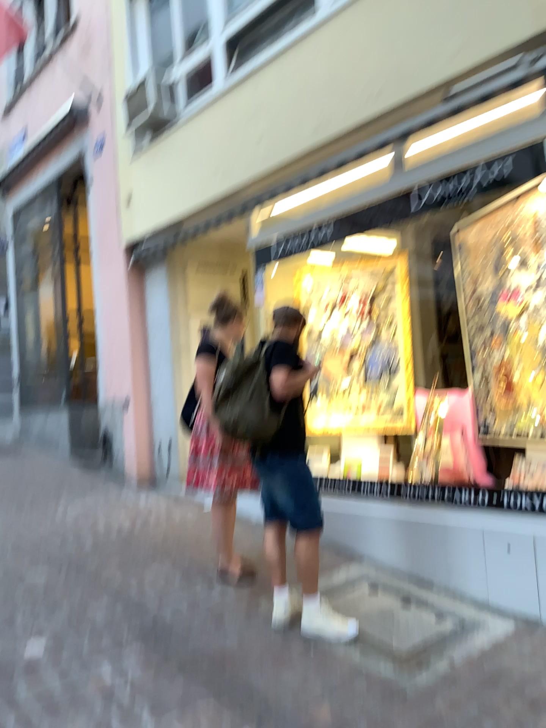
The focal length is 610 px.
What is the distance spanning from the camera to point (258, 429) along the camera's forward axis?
3064 millimetres

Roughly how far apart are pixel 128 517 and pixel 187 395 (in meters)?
1.24

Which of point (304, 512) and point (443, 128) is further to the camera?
point (443, 128)

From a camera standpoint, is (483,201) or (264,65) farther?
(264,65)

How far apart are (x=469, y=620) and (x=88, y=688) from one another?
72.9 inches

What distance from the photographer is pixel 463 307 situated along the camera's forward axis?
3840mm

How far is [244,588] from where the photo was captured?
3.48 meters

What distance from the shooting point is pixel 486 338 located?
151 inches

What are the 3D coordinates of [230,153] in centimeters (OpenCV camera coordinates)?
(-32, -156, 466)

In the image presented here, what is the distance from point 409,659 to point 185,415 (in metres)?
1.83

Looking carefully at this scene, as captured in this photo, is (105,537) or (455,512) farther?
(105,537)

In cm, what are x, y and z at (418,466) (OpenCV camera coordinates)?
(107, 81, 446)

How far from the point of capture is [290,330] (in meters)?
3.11

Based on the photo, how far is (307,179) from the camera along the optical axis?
4.07 meters

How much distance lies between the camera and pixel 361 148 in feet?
12.2

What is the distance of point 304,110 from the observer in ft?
13.4

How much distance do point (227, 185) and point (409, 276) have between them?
5.14 ft

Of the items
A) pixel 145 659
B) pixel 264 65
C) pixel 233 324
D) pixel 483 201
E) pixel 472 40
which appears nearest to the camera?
pixel 145 659

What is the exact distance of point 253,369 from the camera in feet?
10.1

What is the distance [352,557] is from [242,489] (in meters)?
0.94

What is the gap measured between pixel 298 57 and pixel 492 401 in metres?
2.64

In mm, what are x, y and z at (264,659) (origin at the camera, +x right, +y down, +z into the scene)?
(-35, 1429, 2855)

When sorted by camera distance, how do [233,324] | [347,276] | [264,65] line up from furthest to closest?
[347,276] > [264,65] > [233,324]
